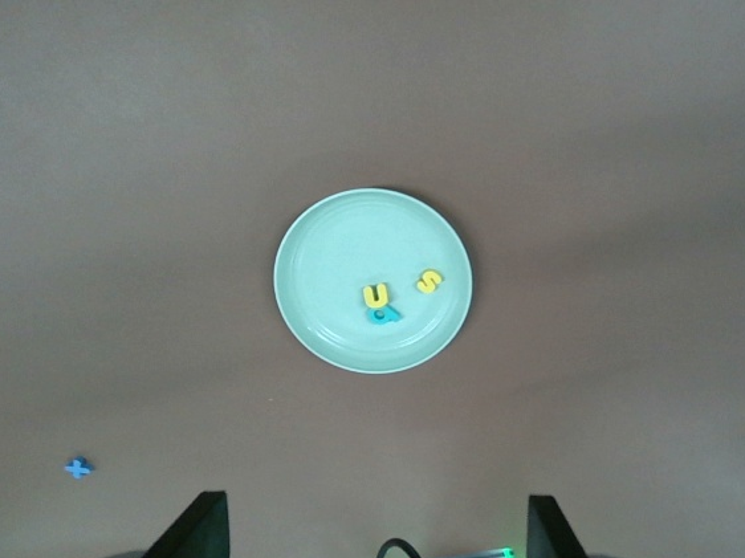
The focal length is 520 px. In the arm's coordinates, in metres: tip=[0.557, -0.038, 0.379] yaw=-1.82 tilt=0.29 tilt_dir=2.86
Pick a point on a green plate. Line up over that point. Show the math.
Green plate: at (334, 265)
Spot straight below the gripper: (405, 229)
Error right in the image ≈ -0.073 m
Error up in the image ≈ -0.037 m
Image right, in the arm's axes = (cos(yaw), sin(yaw)) = (cos(-1.82), sin(-1.82)) = (-0.247, -0.969)
Image up, in the arm's axes = (-sin(yaw), cos(yaw)) = (0.969, -0.247)
Move = error right · image right + error up · image up = -0.073 · (-0.247, -0.969) + (-0.037) · (0.969, -0.247) = (-0.018, 0.080) m
New position = tip + move = (0.557, -0.038) + (-0.018, 0.080) = (0.539, 0.042) m
Length of the move = √((-0.018)² + 0.080²) = 0.082 m
Lined up to begin with (within 0.02 m)? 0.082 ≥ 0.02, so no
